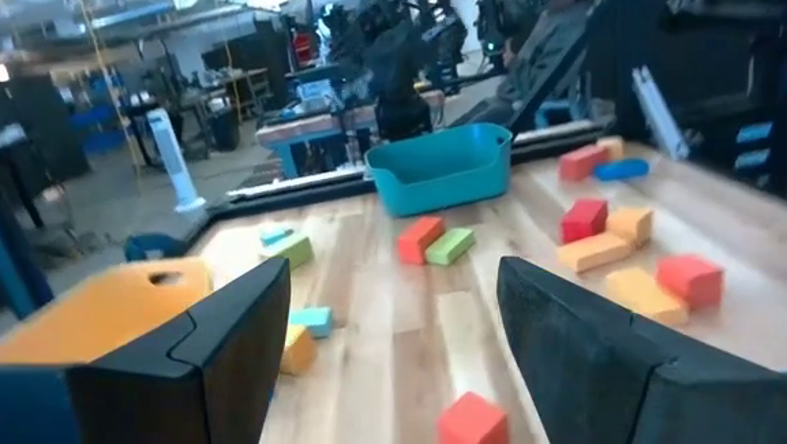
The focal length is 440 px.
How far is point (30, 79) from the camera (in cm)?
403.1
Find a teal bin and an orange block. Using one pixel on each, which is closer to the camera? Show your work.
Teal bin: at (424, 163), depth: about 72.0 cm
Orange block: at (472, 422), depth: about 25.4 cm
Depths: 25.4 < 72.0
Closer: orange block
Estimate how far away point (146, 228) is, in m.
3.529
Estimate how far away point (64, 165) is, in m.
4.201
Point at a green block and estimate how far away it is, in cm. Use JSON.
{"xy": [454, 243], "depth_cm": 49.2}
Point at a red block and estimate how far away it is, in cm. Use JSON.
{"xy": [584, 219], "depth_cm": 44.9}
